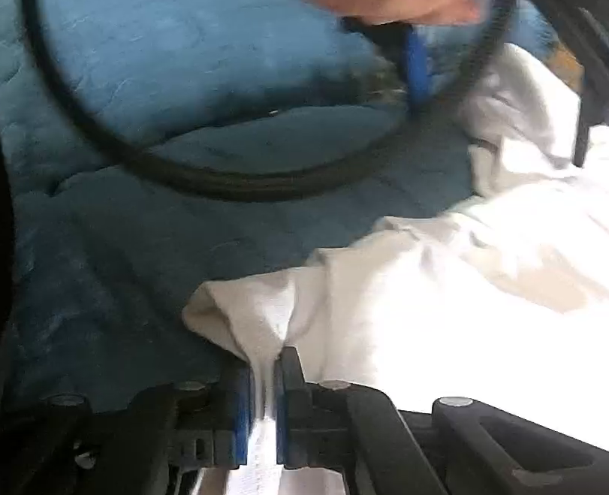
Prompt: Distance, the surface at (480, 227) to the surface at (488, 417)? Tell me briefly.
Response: Best guess: 13.0 centimetres.

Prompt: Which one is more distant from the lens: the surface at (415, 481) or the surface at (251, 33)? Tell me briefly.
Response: the surface at (251, 33)

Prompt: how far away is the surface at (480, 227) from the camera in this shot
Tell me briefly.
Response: Close to 20.4 centimetres.

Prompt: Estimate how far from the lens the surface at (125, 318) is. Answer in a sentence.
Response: The surface at (125, 318) sits about 16.3 centimetres away.

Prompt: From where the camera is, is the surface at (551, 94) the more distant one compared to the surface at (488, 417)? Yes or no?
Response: yes

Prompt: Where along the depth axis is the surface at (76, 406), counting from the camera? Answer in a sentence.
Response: The camera is 8.3 centimetres from the surface at (76, 406).

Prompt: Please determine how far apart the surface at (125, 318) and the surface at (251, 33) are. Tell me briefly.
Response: Somewhere around 17.2 centimetres.

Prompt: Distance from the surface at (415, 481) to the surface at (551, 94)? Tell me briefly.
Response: ~29.2 centimetres

